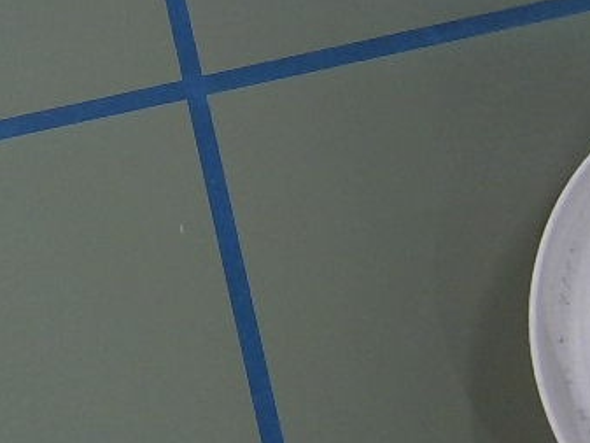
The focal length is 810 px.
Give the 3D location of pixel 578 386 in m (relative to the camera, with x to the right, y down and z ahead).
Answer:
(0.122, 0.071, 0.378)

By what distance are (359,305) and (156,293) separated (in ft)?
0.310

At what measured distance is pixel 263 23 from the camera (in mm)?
395

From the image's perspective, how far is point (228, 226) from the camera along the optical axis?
15.14 inches

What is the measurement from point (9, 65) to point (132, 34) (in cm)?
6.2

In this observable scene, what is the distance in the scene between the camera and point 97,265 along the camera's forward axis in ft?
1.242

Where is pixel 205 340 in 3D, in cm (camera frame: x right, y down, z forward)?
(-4.1, 5.5, 37.9)

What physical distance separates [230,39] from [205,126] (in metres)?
0.045

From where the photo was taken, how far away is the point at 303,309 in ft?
1.260

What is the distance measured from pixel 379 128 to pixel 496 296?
3.71 inches

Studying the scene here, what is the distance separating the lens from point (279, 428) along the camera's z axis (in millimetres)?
378

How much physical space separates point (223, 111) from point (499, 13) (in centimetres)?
14.2

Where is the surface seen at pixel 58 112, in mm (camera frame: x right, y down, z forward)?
(-114, -53, 384)

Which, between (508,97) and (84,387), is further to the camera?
(508,97)

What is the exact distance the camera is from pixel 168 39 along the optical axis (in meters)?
0.391

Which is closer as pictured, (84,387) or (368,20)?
(84,387)

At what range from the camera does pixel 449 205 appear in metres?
0.394

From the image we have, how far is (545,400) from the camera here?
35.3cm

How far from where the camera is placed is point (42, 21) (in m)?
0.387

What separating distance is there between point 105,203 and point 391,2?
0.170 metres
